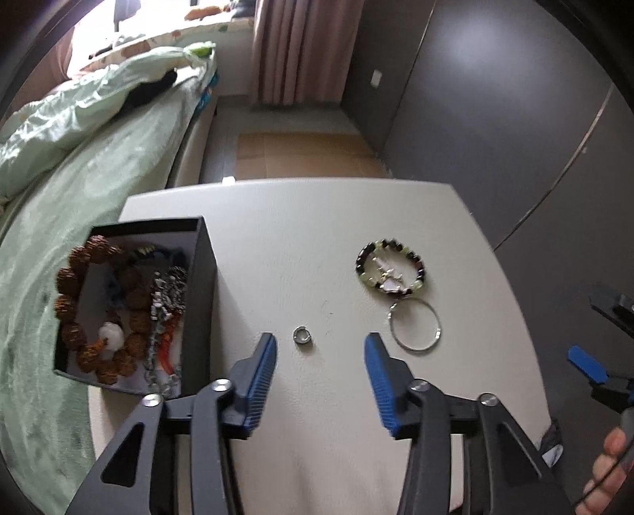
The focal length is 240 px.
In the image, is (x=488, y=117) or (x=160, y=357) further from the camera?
(x=488, y=117)

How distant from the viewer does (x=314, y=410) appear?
14.8 cm

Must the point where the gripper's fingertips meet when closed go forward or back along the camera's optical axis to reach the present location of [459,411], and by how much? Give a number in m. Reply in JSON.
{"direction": "back", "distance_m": 0.068}

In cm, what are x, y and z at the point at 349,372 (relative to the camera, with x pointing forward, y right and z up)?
(16.6, 2.2, -7.0)

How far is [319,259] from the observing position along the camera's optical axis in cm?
21.1

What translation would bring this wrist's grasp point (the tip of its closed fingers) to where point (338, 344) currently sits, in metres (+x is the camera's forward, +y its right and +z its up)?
(0.045, 0.015, -0.016)

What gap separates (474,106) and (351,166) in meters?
0.621

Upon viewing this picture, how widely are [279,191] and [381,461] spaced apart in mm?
263

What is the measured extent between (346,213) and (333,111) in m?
1.489

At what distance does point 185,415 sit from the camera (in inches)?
2.39

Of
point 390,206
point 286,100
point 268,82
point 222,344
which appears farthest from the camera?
point 286,100

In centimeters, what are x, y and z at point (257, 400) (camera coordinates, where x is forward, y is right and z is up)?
(7.4, -2.1, -4.3)

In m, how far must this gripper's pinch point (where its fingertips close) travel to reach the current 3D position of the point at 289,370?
0.048

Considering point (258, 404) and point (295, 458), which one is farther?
point (295, 458)

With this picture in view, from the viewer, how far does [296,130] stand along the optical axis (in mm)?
1133

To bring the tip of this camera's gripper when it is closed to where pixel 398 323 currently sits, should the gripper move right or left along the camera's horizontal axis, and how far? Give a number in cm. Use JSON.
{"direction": "right", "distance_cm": 6.6}

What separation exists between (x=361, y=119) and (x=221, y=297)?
1.357 meters

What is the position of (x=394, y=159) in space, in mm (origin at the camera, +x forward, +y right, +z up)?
(960, 337, 517)

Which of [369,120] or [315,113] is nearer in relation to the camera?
[369,120]

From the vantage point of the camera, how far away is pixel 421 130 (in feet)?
2.444

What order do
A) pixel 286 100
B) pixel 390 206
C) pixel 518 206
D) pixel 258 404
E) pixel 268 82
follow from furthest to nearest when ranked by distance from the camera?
pixel 286 100
pixel 268 82
pixel 518 206
pixel 390 206
pixel 258 404

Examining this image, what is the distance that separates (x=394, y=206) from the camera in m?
0.260

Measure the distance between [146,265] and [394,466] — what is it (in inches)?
9.32

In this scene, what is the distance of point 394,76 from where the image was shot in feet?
2.548

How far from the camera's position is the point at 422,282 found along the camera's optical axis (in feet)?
0.690

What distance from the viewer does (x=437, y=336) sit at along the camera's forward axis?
0.620ft

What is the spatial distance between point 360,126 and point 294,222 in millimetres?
1279
